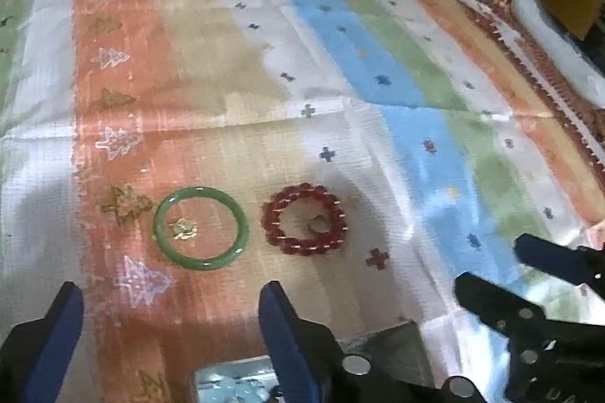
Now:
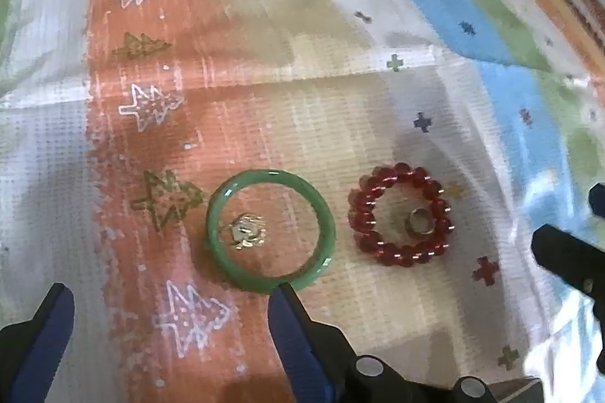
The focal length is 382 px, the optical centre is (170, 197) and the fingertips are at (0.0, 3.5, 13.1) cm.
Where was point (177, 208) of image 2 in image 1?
[134, 212]
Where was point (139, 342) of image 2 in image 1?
[103, 296]
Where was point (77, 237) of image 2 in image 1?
[62, 228]
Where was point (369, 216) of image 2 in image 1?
[276, 219]
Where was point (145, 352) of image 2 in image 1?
[107, 302]
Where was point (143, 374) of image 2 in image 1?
[105, 317]
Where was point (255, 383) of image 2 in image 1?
[187, 333]
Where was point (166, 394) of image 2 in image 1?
[122, 333]
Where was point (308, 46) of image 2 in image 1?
[239, 101]
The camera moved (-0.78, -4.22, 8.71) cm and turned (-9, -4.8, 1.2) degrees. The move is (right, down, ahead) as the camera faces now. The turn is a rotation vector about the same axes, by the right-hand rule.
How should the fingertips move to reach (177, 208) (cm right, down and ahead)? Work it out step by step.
Match in image 1: (134, 212)
Lens distortion: small
Corrected for the turn = (134, 212) rotated by (9, 4.8, -1.2) degrees = (166, 152)
Shift in y = 152 - 208 = -56 px
Pixels from centre = 152 - 197 = -45 px
Depth = (focal length * move down - pixels from centre * move ahead) / shift = (382 * (-4.22) - (-45) * 8.71) / (-56) = (-1612.04 - (-391.95)) / (-56) = -1220.09 / (-56) = 21.8 cm
Right of the camera = (x - centre x) * depth / focal length = (177 - 170) * 21.8 / 382 = 0.4 cm
Down from the camera = (y - centre y) * depth / focal length = (208 - 197) * 21.8 / 382 = 0.6 cm
Offset = (right, down, depth) - fingertips = (0.4, 0.6, 21.8) - (0.0, 3.5, 13.1) = (0.4, -2.9, 8.7) cm
Between the fingers? no
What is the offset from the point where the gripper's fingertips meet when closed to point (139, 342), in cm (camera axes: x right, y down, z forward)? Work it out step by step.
Match in image 1: (103, 296)
Lens distortion: small
Corrected for the turn = (103, 296) rotated by (9, 4.8, -1.2) degrees = (138, 234)
Shift in y = 234 - 342 = -108 px
Pixels from centre = 234 - 197 = 37 px
Depth = (focal length * move down - pixels from centre * move ahead) / shift = (382 * (-4.22) - 37 * 8.71) / (-108) = (-1612.04 - 322.27) / (-108) = -1934.31 / (-108) = 17.9 cm
Right of the camera ~ -1.5 cm
Down from the camera ~ 7.2 cm
Offset = (right, down, depth) - fingertips = (-1.5, 7.2, 17.9) - (0.0, 3.5, 13.1) = (-1.5, 3.7, 4.8) cm
Between the fingers? no
